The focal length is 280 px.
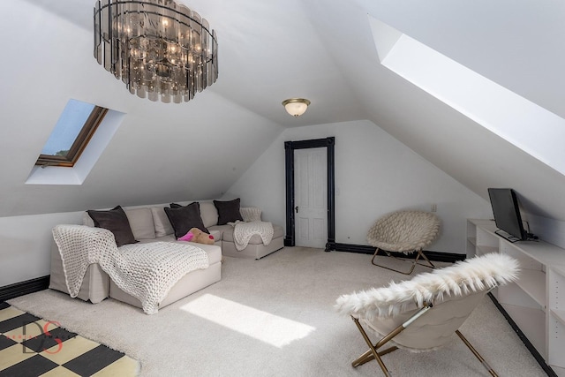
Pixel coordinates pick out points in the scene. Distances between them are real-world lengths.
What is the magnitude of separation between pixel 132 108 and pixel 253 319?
2462 millimetres

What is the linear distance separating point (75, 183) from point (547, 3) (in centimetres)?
413

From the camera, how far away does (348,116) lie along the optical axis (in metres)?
4.74

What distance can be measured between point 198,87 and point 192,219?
9.88 feet

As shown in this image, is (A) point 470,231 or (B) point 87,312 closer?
(B) point 87,312

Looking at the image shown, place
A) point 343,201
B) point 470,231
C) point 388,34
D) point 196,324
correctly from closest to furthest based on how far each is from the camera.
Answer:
point 388,34
point 196,324
point 470,231
point 343,201

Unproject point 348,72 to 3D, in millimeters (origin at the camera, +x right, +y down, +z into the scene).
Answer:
(653, -1148, 2775)

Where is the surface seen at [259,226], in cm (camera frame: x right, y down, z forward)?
(-39, 65, 479)

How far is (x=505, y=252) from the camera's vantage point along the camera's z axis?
105 inches

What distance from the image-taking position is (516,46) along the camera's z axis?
0.87 meters

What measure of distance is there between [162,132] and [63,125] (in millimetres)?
990

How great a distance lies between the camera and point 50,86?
7.44ft

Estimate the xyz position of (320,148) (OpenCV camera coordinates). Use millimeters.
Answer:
(727, -752, 5289)

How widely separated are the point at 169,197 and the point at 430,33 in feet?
15.3

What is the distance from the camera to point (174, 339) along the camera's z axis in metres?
2.23

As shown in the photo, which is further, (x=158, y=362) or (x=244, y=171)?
(x=244, y=171)

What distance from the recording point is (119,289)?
290 centimetres

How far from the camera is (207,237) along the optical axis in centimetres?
401

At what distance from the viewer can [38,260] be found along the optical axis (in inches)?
130

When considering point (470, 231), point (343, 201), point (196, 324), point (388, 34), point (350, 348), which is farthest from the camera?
point (343, 201)

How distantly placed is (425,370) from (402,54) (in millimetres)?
2121

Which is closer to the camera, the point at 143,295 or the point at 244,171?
the point at 143,295

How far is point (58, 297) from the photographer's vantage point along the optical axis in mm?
3082
